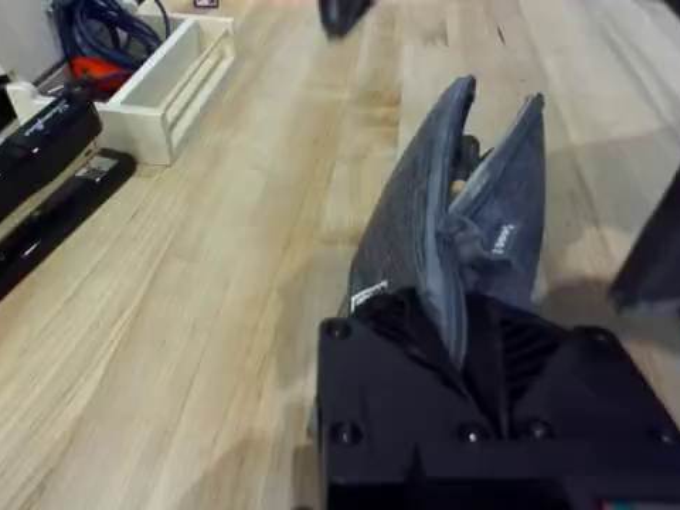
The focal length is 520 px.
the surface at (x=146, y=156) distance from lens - 0.37 meters.
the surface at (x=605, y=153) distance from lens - 0.42 meters.
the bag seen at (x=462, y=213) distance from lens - 0.19 meters.
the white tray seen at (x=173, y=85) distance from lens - 0.43 meters.
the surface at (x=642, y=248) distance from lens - 0.14 meters.
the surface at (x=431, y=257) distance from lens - 0.19 meters.
